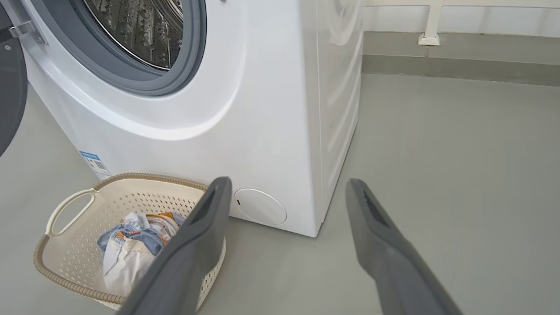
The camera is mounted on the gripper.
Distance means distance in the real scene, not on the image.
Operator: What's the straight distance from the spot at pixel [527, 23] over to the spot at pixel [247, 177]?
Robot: Roughly 113.1 cm.
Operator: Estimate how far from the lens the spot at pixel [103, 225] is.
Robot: Roughly 58.5 cm.
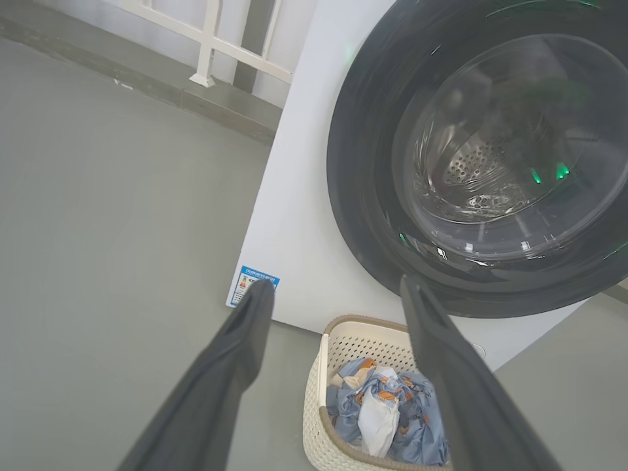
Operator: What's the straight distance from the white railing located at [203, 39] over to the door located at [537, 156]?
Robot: Roughly 106.0 cm.
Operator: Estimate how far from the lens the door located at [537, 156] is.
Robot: Roughly 42.7 cm.
